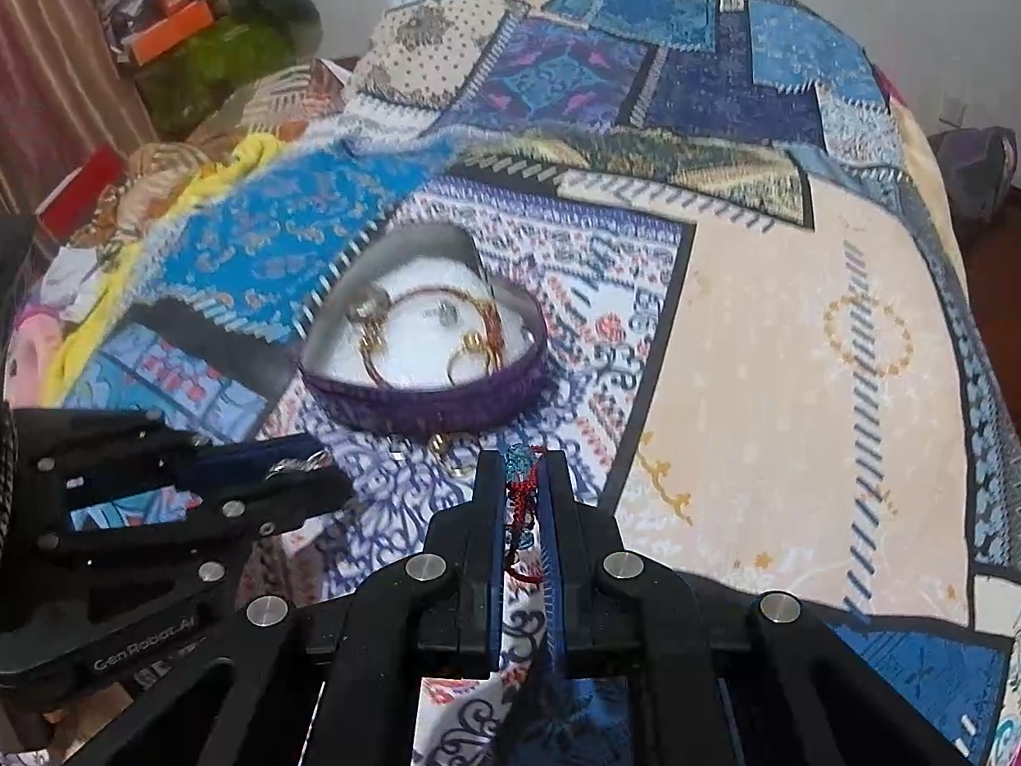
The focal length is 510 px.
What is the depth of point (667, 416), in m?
0.199
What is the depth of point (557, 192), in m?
0.299
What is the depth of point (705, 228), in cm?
26.9
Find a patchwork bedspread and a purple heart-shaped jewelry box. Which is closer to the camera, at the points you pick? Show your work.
Patchwork bedspread: at (702, 180), depth ≈ 29.5 cm
Purple heart-shaped jewelry box: at (475, 406), depth ≈ 19.1 cm
Depths: 19.1 < 29.5
Answer: purple heart-shaped jewelry box
